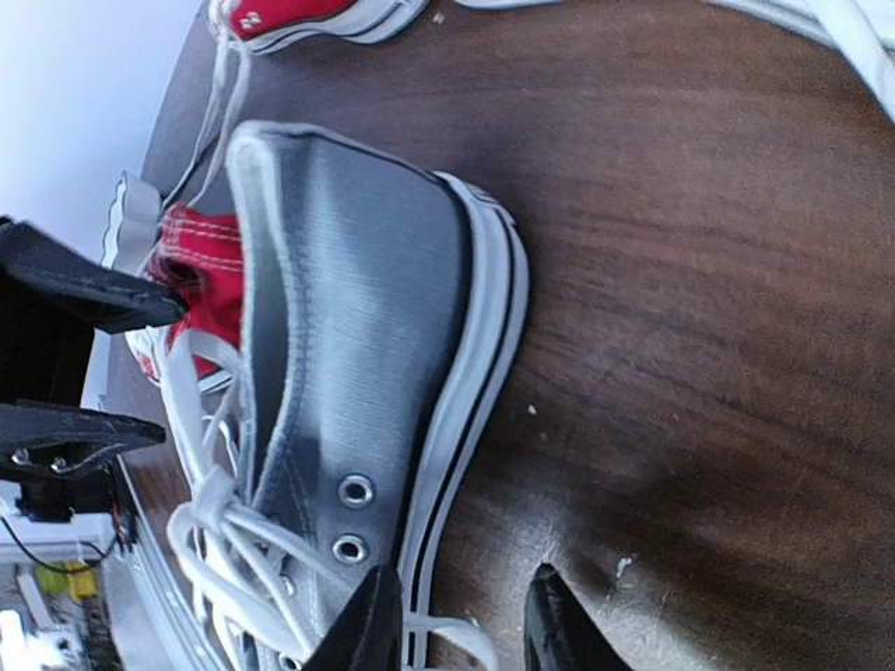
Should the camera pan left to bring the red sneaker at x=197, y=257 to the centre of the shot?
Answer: yes
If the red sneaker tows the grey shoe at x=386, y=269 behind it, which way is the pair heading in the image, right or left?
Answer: left
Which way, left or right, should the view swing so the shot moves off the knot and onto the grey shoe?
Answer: right
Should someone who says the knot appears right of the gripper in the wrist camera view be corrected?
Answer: yes
